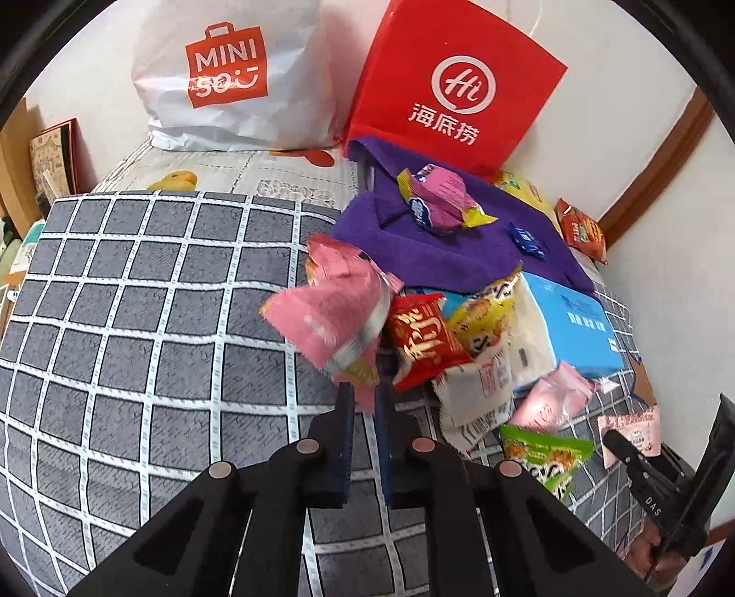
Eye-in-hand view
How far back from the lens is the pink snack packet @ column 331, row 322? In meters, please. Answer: That's 0.127 meters.
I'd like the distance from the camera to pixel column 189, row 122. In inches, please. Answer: Roughly 8.5 inches.
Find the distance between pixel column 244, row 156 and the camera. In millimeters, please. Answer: About 266 millimeters.
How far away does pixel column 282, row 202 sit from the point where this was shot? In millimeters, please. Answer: Close to 220 millimeters.
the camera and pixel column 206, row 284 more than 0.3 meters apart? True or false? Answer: false
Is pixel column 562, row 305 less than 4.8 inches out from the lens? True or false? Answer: false
